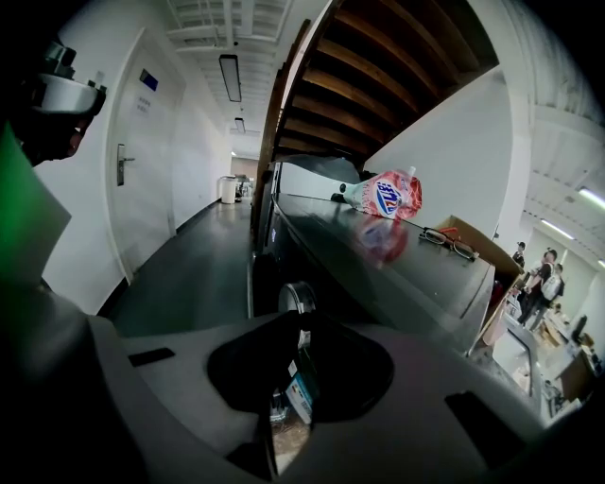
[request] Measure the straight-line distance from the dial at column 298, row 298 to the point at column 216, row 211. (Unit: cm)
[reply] approximately 382.3 cm
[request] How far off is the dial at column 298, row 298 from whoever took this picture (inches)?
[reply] approximately 4.7 in
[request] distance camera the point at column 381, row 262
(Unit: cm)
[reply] approximately 13.2 cm
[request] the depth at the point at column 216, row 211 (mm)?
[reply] approximately 3179 mm
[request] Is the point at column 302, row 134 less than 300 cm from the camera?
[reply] yes
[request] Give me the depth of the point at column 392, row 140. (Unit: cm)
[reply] approximately 133.4 cm
